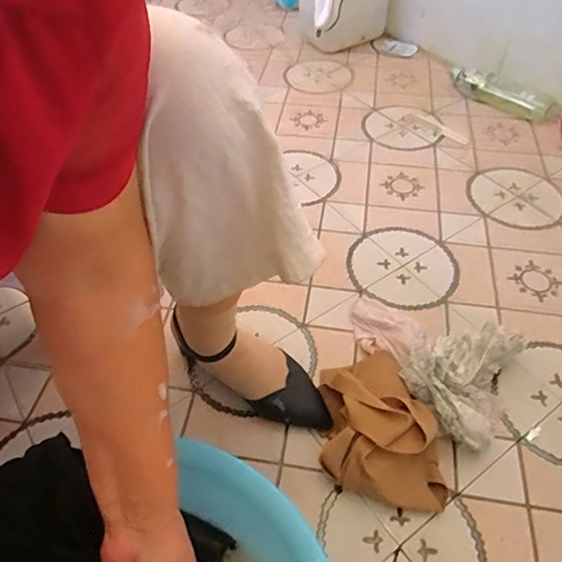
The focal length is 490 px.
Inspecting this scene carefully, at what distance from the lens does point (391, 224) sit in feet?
2.85

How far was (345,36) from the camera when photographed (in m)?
1.33

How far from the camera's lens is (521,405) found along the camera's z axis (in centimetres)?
64.2

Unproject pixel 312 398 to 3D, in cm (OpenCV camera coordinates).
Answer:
(4.0, 15.1, 63.1)

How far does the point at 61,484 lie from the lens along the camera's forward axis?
1.529ft

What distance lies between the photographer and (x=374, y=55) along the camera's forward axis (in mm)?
1279

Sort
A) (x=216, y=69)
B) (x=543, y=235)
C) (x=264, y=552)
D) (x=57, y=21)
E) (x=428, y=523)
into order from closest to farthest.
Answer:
(x=57, y=21), (x=216, y=69), (x=264, y=552), (x=428, y=523), (x=543, y=235)

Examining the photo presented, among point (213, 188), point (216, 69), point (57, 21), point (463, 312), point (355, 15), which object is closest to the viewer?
point (57, 21)

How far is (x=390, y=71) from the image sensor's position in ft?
4.02

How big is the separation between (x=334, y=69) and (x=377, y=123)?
0.25 meters

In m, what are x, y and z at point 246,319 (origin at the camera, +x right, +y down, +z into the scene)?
(-0.053, 0.058, 0.748)

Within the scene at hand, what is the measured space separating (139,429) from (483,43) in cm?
128.3

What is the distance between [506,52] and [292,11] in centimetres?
59.6

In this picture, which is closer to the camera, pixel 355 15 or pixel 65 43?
pixel 65 43

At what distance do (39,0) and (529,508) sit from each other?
64.2 centimetres

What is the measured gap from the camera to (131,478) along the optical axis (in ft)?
1.22

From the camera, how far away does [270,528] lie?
18.14 inches

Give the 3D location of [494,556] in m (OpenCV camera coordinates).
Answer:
(0.230, 0.296, 0.531)

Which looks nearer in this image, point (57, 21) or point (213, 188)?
point (57, 21)

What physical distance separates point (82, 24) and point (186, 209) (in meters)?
0.16

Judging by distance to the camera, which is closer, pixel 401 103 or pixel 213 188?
pixel 213 188

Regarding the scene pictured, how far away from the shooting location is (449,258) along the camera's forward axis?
816mm

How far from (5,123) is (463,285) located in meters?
0.71
